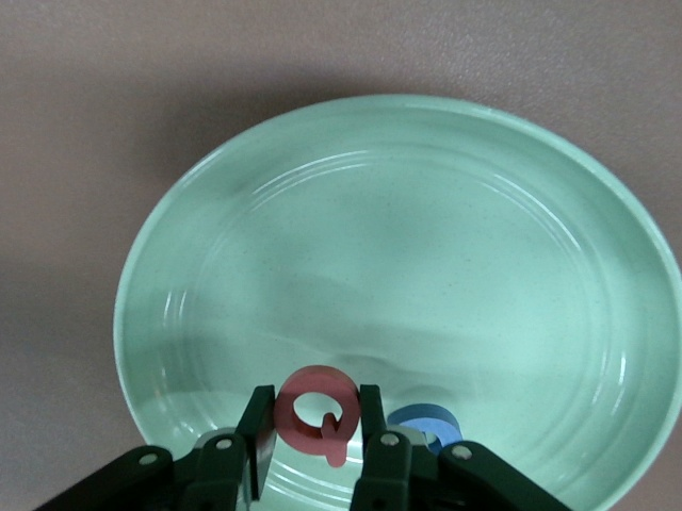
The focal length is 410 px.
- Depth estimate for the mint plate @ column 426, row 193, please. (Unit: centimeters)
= 14.2
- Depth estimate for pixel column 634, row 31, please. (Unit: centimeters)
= 12.2
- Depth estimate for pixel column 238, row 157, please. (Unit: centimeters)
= 12.6
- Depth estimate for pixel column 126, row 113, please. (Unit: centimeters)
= 14.5
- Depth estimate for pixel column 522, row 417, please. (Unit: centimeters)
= 16.9
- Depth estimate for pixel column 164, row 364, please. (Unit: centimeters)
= 16.3
